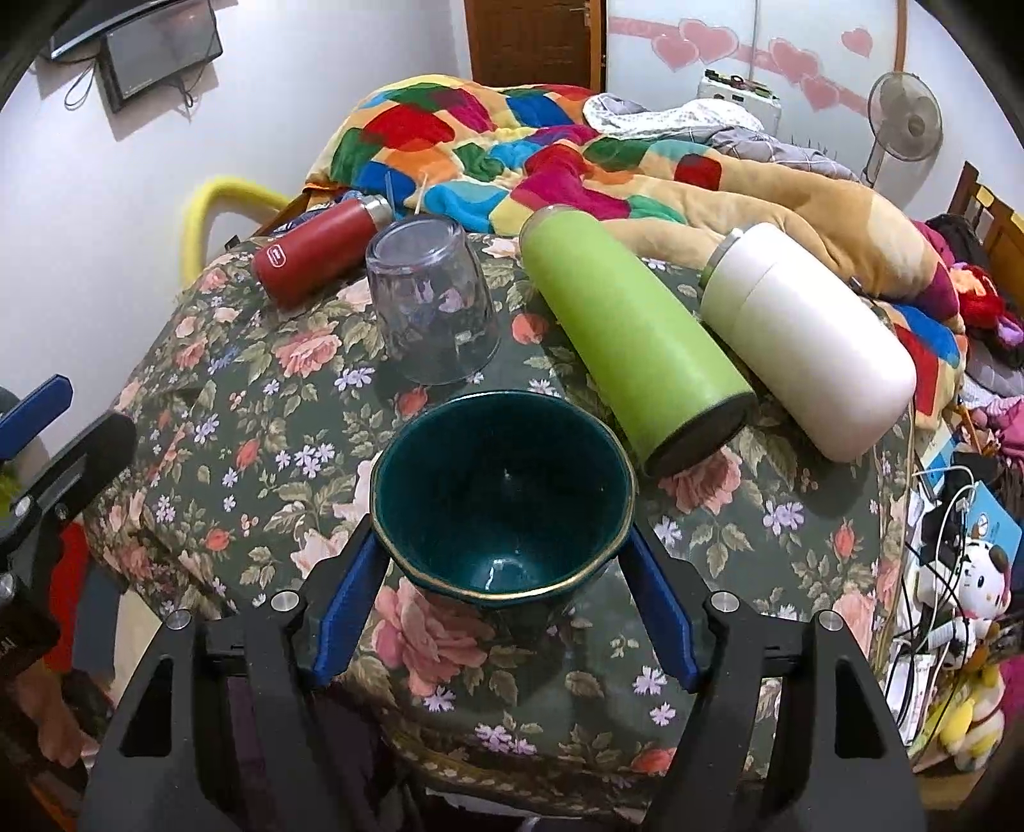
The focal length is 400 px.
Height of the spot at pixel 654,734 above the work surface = 0.0 inches.
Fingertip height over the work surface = 2.3 inches.
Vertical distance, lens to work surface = 7.4 inches.
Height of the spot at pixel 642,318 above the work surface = 2.3 inches.
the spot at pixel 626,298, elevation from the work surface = 2.3 inches.
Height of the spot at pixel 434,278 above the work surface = 2.8 inches.
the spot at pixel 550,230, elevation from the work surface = 2.2 inches.
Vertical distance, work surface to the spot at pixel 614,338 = 1.9 inches.
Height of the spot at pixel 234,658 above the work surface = 4.7 inches.
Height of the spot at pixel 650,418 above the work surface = 1.8 inches.
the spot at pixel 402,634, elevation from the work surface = 0.0 inches.
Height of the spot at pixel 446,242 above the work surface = 3.1 inches.
